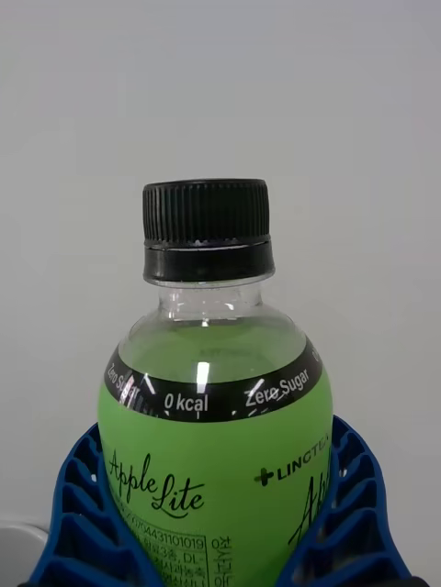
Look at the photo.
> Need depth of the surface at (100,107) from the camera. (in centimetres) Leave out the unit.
21.9
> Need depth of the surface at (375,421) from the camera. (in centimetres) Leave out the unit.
22.0
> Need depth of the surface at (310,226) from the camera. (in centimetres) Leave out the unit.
21.1
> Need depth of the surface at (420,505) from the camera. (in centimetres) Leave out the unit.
22.1
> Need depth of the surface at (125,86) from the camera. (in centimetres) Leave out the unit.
21.5
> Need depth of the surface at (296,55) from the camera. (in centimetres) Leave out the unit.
20.0
